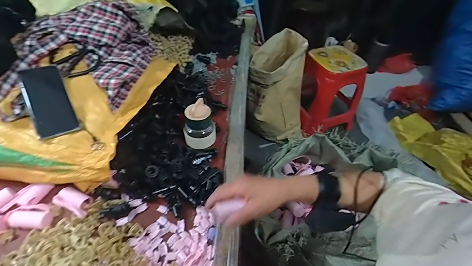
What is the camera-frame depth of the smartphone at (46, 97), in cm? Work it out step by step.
Edge pixels: (35, 68), (61, 135)
Physical size across the line of sight ≈ 15.2 cm
Apparent size = √((61 - 35)² + (135 - 68)²) = 72 px
Focal length ≈ 230 px
Depth = focal length · physical size / apparent size = 230 · 15.2 / 72 = 48.6 cm
